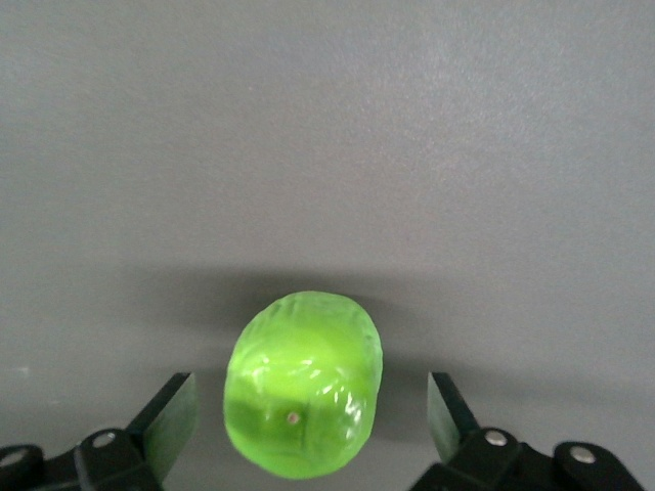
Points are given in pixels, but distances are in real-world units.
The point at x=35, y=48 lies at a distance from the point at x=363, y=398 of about 23 cm.
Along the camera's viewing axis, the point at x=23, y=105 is 20 cm out.
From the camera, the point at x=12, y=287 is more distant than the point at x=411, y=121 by 3 cm.
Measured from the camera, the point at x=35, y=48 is 20 cm away.
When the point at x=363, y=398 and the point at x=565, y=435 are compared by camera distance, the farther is the point at x=565, y=435.
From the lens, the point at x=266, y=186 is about 20 cm away.
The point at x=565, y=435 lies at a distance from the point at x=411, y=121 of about 18 cm.
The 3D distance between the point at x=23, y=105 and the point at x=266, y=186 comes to 13 cm.
